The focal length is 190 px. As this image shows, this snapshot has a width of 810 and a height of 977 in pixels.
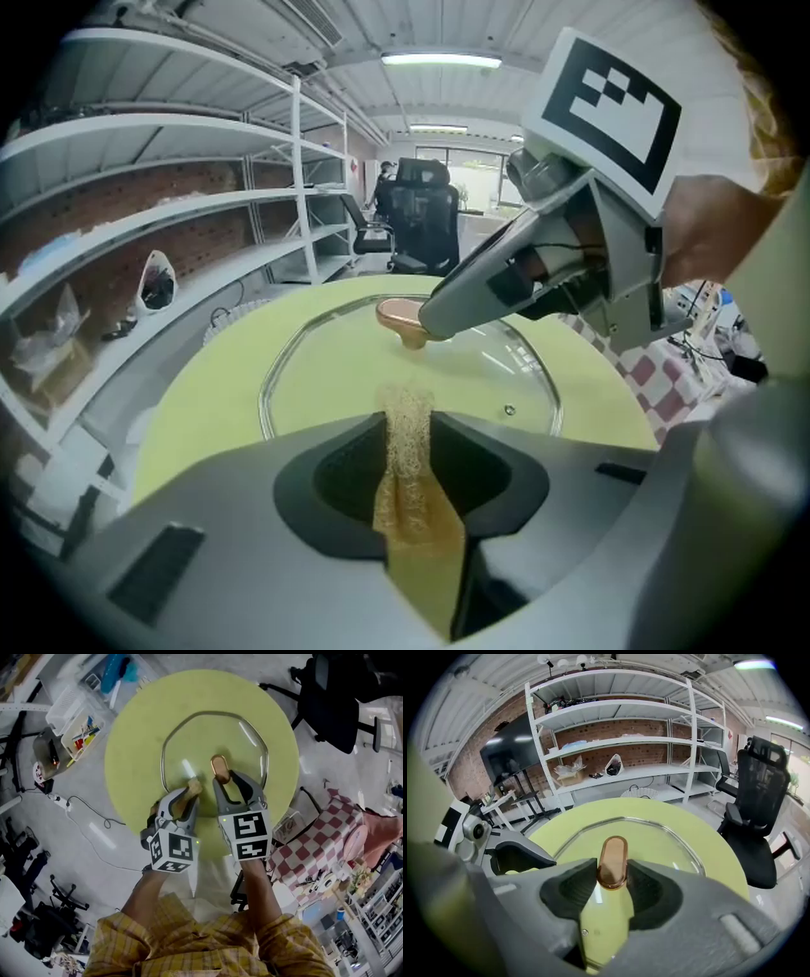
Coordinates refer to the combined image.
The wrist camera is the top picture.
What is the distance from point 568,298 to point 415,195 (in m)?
1.16

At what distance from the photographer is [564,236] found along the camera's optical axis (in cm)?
7.0

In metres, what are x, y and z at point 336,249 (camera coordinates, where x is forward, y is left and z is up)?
(2.572, 0.977, 1.067)

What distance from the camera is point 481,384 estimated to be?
19.1 cm

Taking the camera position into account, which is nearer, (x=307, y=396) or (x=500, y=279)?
(x=500, y=279)

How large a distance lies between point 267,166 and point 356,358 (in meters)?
2.51

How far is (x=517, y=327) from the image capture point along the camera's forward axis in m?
0.27

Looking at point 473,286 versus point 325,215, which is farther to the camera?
point 325,215

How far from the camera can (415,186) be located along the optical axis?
1.00 m

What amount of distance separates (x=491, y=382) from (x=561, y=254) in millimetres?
151

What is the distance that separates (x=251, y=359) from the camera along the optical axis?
20.9cm

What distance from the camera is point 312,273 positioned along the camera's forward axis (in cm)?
168.0

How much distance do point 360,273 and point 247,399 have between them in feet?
8.11

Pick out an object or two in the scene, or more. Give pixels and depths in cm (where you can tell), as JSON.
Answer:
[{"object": "lid", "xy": [481, 370], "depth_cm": 20.6}, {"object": "tan scrub sponge", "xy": [411, 474]}]

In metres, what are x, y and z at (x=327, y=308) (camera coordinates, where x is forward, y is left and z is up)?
(0.308, 0.128, 0.026)

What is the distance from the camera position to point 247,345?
22.6 centimetres

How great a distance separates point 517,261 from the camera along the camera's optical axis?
0.09 metres

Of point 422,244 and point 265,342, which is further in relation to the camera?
point 422,244
